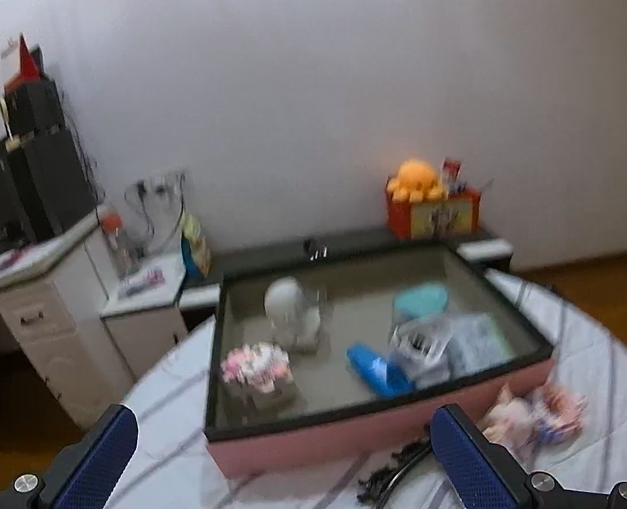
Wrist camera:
**Now find how far the teal case at [418, 303] is from the pink box at [381, 432].
1) 8 centimeters 2) 15 centimeters**
2

**How far does the camera sit from the spot at [276, 253]?
1) 27 centimeters 2) 45 centimeters 3) 77 centimeters 4) 132 centimeters**
4

**How far would I have to move to get from the spot at [583, 288] to the spot at [294, 503] in a straight line?
1) 193 centimeters 2) 279 centimeters**
1

